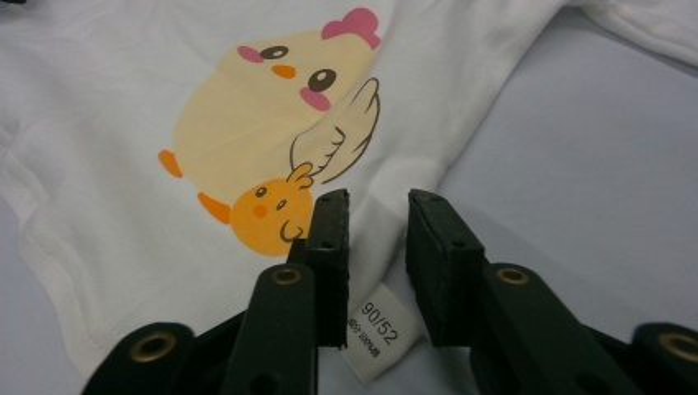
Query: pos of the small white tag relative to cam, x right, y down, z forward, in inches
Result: [0.3, 1.5, 3.9]
